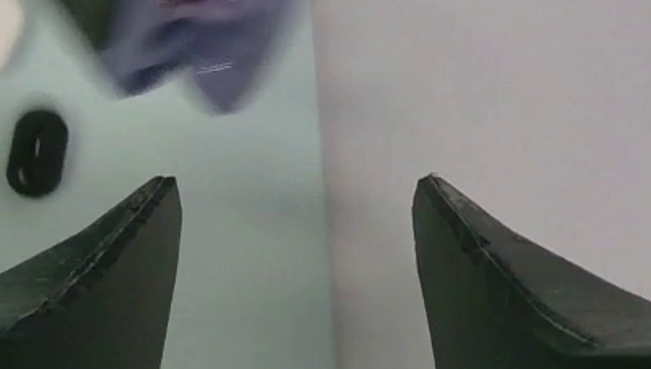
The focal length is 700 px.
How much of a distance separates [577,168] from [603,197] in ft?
0.108

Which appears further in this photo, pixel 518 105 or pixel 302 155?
pixel 302 155

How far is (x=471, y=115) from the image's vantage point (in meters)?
0.681

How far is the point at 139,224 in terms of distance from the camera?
11.1cm

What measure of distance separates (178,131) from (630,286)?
40.3 centimetres

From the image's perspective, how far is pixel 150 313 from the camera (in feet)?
0.398

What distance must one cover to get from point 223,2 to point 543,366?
121mm

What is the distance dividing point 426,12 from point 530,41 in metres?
0.121

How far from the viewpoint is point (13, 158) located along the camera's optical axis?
1.550 feet

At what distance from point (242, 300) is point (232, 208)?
8.4 centimetres

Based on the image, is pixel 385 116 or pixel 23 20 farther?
pixel 385 116

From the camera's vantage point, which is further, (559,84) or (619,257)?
(559,84)

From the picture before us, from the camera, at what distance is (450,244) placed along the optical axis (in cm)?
11.5

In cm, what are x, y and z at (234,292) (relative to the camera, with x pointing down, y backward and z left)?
(9.6, -63.7, 8.3)

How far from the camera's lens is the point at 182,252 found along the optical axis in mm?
598

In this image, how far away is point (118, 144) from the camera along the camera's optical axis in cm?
55.9

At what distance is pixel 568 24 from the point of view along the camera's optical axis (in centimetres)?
62.9

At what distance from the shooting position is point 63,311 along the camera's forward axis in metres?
0.078

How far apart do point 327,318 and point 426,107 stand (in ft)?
0.790

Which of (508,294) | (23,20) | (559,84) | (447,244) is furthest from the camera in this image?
(559,84)

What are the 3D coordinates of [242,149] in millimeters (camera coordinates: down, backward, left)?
(-36, -675, 82)

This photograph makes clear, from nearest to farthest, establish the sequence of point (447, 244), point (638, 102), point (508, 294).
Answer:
1. point (508, 294)
2. point (447, 244)
3. point (638, 102)

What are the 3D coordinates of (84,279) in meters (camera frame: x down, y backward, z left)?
(0.012, -0.088, 0.031)
